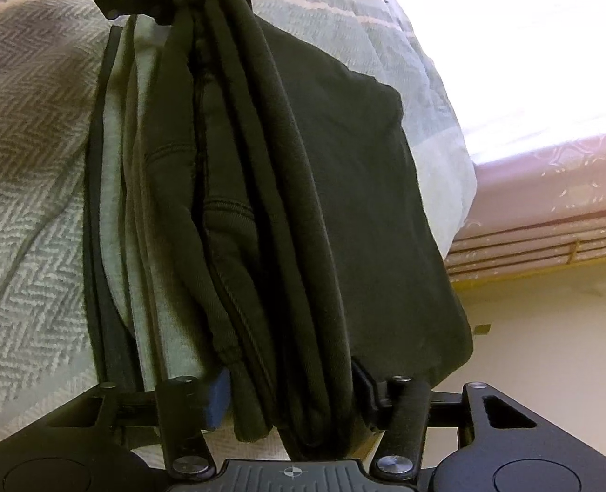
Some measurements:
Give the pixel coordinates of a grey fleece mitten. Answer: Not in frame
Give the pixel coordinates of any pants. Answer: <293, 191>
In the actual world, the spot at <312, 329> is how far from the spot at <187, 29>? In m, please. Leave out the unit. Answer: 0.132
